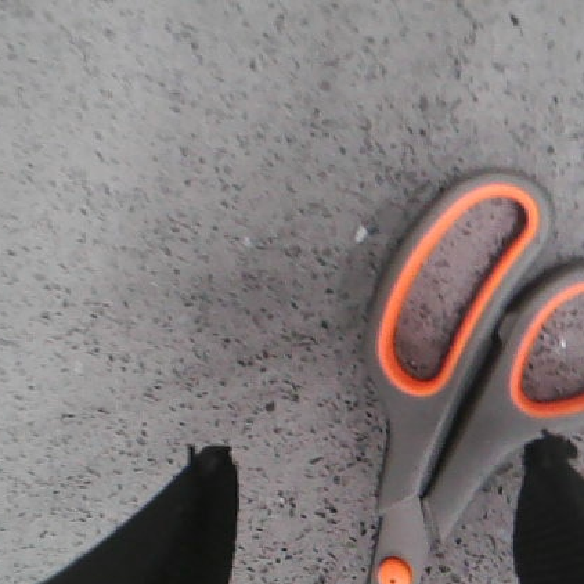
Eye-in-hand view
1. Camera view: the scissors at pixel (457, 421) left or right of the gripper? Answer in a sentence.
That's right.
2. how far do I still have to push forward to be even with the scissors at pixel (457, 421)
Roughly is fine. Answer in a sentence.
I'd say 79 millimetres.
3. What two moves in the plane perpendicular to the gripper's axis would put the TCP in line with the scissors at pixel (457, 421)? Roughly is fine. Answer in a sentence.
Move 24 millimetres to the right and 31 millimetres down.
